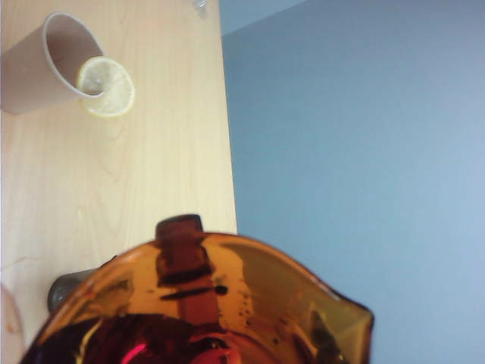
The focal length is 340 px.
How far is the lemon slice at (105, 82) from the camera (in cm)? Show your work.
True span ≈ 5.6 cm
Endpoints: (105, 57), (105, 117)
Span in the image = 117 - 57 = 60 px
Depth = focal length · true span / span in the image = 340 · 5.6 / 60 = 31.7 cm
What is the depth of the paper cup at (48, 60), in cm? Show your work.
True span ≈ 6.4 cm
Endpoints: (41, 26), (57, 102)
Span in the image = √((57 - 41)² + (102 - 26)²) = 78 px
Depth = focal length · true span / span in the image = 340 · 6.4 / 78 = 27.9 cm
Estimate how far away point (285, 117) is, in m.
1.961
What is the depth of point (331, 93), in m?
1.902
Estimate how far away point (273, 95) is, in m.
2.065
